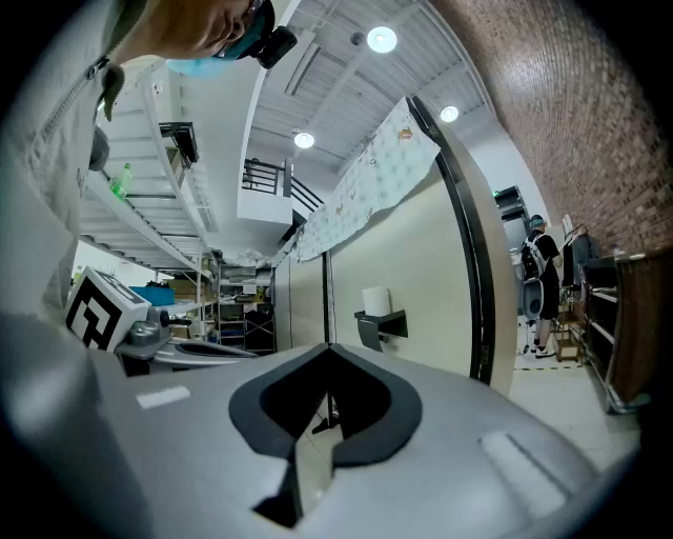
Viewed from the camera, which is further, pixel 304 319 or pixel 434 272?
pixel 304 319

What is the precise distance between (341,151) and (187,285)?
17.015 feet

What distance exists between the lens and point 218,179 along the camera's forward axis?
1578 millimetres

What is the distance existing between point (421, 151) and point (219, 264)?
3815mm

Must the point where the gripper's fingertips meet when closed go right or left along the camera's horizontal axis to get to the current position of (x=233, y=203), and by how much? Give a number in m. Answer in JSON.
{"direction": "left", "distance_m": 1.561}

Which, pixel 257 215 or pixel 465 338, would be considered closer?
pixel 465 338

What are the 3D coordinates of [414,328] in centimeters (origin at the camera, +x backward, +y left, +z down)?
(-45.8, -25.2, 19.3)

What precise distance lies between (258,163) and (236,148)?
1987mm

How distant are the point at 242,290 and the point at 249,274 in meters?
0.398

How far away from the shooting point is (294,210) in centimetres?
313.9

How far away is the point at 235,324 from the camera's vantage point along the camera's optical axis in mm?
3085

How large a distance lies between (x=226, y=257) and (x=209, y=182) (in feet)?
6.371

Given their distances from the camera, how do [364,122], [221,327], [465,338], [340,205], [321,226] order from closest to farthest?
[465,338] < [340,205] < [321,226] < [221,327] < [364,122]

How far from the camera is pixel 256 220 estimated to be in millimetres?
2620

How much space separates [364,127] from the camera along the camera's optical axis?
3.582m

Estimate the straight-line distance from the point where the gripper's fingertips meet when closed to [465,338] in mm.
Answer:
400

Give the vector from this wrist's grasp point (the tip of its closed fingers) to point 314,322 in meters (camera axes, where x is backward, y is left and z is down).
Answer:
(-1.112, 0.155, 0.379)

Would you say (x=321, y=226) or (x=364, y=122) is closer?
(x=321, y=226)

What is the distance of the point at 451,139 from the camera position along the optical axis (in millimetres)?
336

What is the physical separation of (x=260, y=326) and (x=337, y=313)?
198.6 centimetres

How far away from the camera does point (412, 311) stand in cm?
47.0

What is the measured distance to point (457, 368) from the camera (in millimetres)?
312

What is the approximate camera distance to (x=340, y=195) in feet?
3.119

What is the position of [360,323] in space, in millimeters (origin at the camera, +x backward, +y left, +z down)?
(-567, -91, 205)

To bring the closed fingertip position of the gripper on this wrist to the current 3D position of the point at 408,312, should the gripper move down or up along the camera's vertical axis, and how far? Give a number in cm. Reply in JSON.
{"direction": "down", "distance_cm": 9.2}

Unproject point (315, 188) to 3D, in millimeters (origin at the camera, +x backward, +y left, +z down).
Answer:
(-4406, 574, -2338)

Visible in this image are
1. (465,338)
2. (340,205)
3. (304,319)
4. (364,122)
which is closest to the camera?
(465,338)
